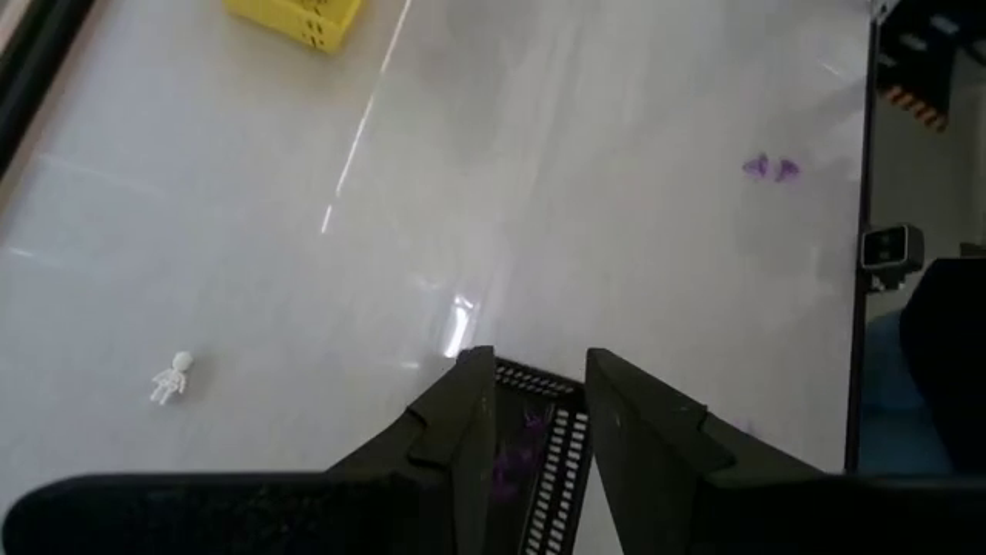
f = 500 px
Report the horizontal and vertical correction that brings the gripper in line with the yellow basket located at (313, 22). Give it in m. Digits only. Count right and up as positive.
(-0.142, +0.109)
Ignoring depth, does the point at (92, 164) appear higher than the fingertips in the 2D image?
yes
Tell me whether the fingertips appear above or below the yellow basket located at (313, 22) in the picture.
below
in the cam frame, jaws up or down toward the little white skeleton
down
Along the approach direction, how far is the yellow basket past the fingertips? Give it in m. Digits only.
0.295
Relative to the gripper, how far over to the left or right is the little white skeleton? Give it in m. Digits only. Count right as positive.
-0.222
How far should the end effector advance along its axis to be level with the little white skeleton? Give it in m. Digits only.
0.184
